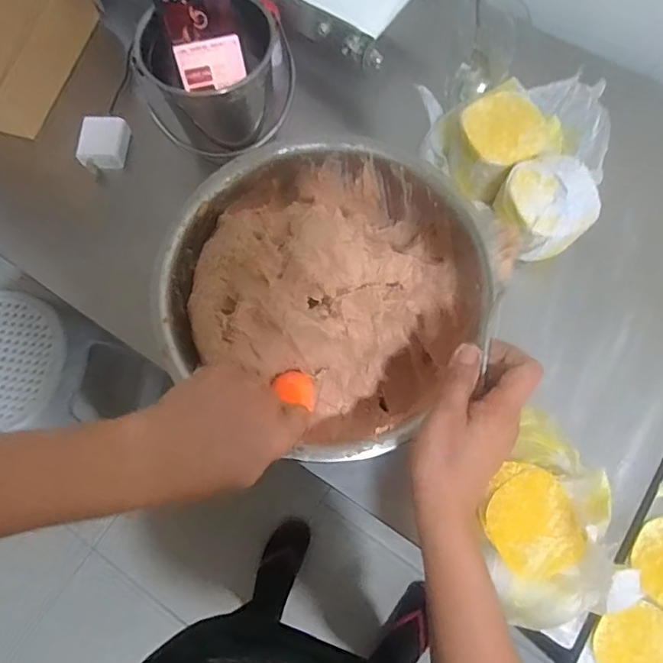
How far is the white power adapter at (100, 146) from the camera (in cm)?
59.8
